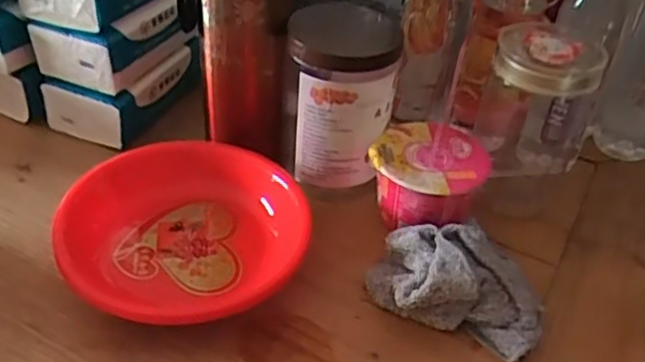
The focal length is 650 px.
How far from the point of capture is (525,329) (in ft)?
1.563

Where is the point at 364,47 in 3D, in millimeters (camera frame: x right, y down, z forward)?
(37, -118, 578)

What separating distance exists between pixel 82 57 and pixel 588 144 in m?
0.515

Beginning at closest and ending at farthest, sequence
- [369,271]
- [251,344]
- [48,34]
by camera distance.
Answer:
[251,344]
[369,271]
[48,34]

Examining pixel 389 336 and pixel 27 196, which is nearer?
pixel 389 336

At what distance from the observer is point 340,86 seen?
0.520 m

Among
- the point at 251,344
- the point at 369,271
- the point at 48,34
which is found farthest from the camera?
the point at 48,34

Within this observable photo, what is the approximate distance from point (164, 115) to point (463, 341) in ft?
1.372

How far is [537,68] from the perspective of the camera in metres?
0.514

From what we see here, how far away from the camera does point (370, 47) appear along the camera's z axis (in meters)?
0.589

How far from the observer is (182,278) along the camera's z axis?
0.500m

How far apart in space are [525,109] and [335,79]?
0.856ft

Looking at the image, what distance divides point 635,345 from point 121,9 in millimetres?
518

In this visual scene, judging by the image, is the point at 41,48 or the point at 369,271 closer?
the point at 369,271

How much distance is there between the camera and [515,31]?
1.825ft

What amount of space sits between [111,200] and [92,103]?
152 mm

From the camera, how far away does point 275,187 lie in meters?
0.552

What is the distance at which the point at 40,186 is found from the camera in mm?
585

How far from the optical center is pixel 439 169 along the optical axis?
1.783 feet

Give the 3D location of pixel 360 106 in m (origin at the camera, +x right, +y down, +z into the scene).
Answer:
(0.032, -0.061, 0.538)

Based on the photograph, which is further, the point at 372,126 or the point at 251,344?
the point at 372,126

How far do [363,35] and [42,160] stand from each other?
0.324 metres

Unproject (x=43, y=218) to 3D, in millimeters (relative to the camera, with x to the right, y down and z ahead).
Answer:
(-236, 32, 551)
